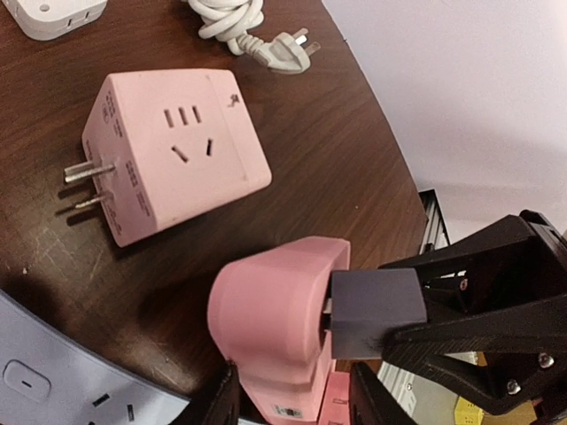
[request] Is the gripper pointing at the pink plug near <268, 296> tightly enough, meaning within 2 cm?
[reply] no
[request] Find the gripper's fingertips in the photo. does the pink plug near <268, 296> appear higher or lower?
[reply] higher
